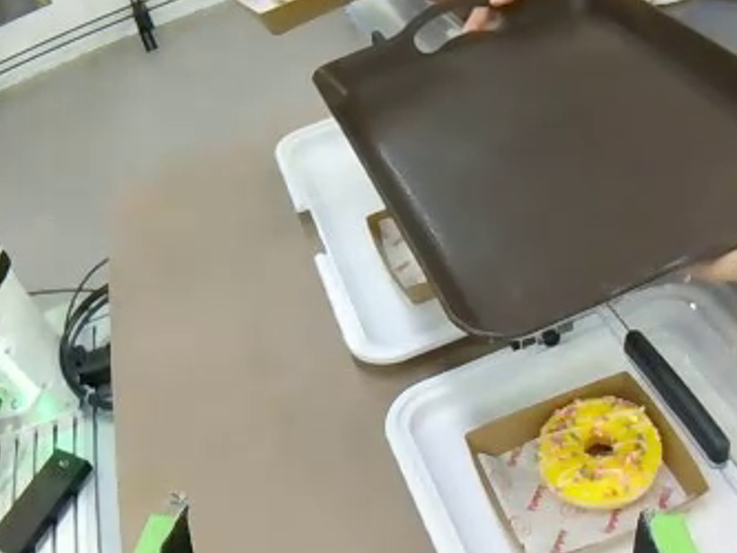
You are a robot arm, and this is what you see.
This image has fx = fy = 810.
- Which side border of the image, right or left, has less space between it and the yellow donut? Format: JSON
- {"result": "right"}
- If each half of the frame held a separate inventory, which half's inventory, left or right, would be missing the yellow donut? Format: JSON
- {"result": "left"}
